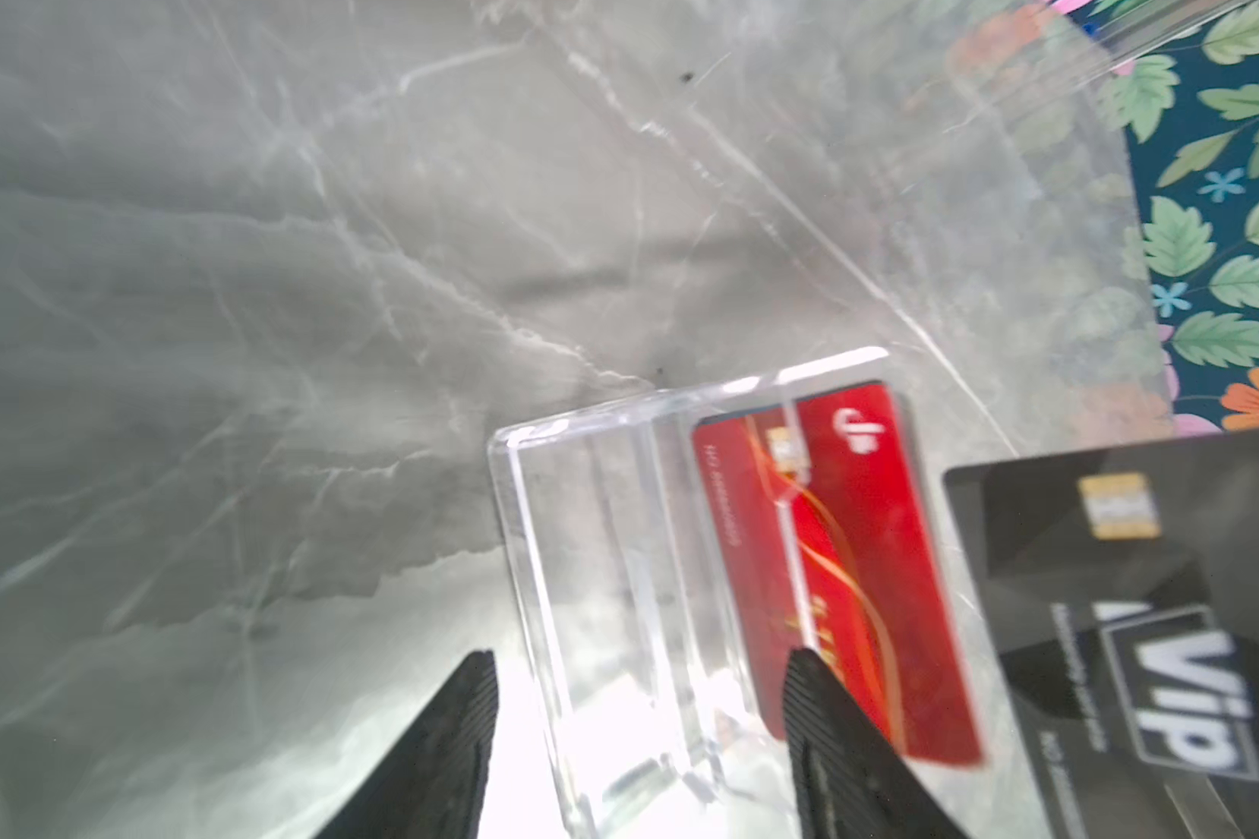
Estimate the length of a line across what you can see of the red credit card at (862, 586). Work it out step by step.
Actual size ≈ 5.5 cm
Opposite edges: (739, 617), (936, 568)
Size in pixels = √((936 − 739)² + (617 − 568)²) = 203 px
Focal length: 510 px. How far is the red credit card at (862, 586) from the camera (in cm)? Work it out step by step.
Distance = focal length × actual size ÷ size in pixels = 510 × 5.5 ÷ 203 = 13.8 cm
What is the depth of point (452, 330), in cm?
14.4
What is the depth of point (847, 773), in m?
0.067
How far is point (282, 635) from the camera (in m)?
0.115
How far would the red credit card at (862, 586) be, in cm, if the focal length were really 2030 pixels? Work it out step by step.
Distance = focal length × actual size ÷ size in pixels = 2030 × 5.5 ÷ 203 = 55.0 cm
